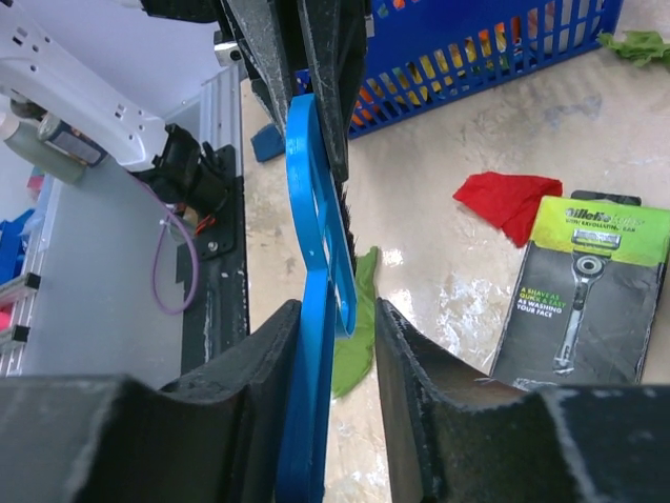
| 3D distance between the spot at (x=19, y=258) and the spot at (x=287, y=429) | 109.8 cm. |
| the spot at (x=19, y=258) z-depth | 94.2 cm. |
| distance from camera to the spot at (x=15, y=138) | 80.1 cm. |
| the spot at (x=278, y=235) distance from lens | 57.6 cm. |
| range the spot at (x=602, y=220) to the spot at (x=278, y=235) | 38.4 cm. |
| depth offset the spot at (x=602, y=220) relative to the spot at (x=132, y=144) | -15.9 cm. |
